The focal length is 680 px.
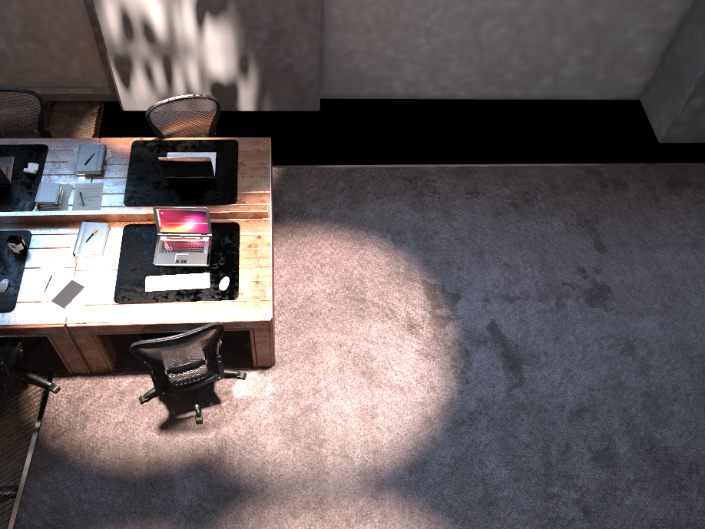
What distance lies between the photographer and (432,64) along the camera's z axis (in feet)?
22.2

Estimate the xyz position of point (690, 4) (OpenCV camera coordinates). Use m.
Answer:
(3.18, -2.44, 6.41)

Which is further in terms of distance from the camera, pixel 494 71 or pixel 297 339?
pixel 494 71

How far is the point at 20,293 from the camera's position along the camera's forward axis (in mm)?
4657

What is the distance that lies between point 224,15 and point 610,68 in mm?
3914

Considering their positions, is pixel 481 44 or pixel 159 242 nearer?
pixel 159 242

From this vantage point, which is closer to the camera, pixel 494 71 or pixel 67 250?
pixel 67 250

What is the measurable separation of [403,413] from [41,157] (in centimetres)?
344

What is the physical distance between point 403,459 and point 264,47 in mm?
3717

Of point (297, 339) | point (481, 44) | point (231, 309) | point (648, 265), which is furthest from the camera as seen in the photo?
point (481, 44)

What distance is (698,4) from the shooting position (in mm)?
6307

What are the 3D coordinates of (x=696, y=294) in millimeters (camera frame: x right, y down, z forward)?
(3001, 262, 5940)

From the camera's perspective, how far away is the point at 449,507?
475cm

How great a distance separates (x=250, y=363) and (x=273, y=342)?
1.31 feet

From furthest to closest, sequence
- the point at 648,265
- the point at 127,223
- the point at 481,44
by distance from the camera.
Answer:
the point at 481,44
the point at 648,265
the point at 127,223

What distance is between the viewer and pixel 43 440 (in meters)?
4.83

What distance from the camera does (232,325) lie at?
4.71 meters

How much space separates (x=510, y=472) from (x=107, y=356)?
3.05m

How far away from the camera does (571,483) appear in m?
4.91

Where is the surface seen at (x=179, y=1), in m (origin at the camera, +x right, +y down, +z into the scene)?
(-1.43, -2.17, 5.64)

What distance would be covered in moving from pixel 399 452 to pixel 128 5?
4.19 metres

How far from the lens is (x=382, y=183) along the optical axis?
6.42m

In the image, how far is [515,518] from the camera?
4747 millimetres
